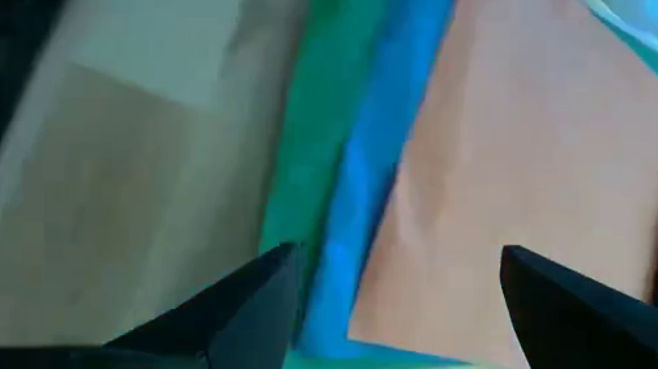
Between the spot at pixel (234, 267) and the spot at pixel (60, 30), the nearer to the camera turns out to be the spot at pixel (60, 30).
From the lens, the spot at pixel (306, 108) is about 7 inches away.
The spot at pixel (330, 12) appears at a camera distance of 7 inches.
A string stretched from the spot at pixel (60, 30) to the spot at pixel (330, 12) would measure 4 inches.
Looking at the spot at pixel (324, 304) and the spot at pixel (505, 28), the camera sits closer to the spot at pixel (324, 304).
